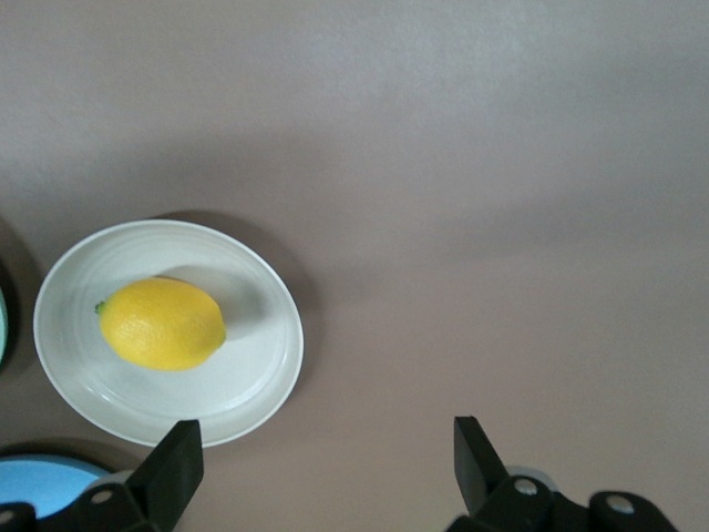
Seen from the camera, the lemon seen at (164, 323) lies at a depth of 27.4 cm.
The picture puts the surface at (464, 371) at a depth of 38.5 cm.
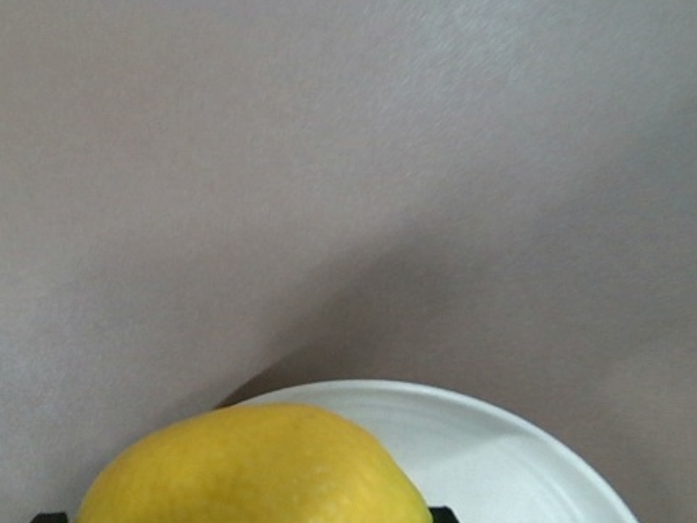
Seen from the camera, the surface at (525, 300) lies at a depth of 20.5 cm.
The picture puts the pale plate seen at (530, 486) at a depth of 20.0 cm.
